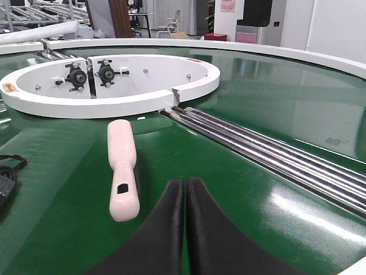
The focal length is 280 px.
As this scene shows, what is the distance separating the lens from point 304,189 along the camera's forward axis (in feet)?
1.32

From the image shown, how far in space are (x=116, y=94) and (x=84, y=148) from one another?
67.1 centimetres

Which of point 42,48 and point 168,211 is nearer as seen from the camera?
point 168,211

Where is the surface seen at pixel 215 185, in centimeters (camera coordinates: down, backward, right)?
(8.3, -40.9, 4.4)

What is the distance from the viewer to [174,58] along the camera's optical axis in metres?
1.10

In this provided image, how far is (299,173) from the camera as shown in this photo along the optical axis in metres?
0.44

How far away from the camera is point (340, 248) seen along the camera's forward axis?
0.30 metres

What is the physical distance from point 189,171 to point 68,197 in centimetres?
17.6

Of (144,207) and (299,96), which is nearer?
(144,207)

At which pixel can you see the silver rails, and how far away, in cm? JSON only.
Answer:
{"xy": [275, 154], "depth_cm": 49.4}

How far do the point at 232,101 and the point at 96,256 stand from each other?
0.56 m

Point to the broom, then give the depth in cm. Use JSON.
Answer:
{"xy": [123, 167], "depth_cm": 33.5}

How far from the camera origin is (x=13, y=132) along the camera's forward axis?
56.3cm

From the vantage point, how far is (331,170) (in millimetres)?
450

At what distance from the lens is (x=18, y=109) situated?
65.0cm

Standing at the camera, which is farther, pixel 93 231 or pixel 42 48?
pixel 42 48

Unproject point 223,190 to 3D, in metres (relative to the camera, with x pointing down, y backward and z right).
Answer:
(0.088, -0.396, 0.053)

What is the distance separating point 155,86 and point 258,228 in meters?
0.88

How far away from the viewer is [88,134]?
560 millimetres
